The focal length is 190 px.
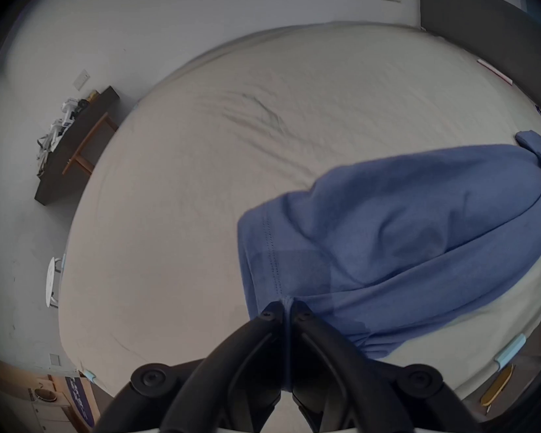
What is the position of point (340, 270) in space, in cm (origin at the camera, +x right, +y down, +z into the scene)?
(5.1, 4.0, 12.6)

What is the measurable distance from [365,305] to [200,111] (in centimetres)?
43.4

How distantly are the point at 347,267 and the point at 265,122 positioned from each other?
22.4cm

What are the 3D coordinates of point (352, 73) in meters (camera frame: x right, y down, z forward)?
(0.154, -0.284, 0.271)

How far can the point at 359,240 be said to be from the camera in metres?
0.127

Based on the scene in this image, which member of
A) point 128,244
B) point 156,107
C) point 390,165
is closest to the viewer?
point 390,165

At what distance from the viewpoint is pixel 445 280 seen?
93mm

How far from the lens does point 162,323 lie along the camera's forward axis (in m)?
0.155

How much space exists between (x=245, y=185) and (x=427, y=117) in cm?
27.3

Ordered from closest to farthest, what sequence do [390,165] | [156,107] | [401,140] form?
1. [390,165]
2. [401,140]
3. [156,107]

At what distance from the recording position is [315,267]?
13.1 centimetres

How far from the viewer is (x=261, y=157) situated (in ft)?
0.707

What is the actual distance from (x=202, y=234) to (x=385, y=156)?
0.697 ft

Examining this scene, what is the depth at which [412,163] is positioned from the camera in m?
0.135

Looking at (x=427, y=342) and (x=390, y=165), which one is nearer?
(x=427, y=342)

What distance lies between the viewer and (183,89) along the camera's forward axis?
0.516m

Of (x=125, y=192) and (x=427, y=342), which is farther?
(x=125, y=192)

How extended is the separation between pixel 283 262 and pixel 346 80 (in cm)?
33.3

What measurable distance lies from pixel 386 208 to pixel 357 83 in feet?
0.871

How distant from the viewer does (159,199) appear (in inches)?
9.55

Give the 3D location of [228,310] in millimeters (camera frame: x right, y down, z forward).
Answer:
(-37, 80, 144)

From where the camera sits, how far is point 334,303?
116 mm

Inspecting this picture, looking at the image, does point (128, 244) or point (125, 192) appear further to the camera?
point (125, 192)
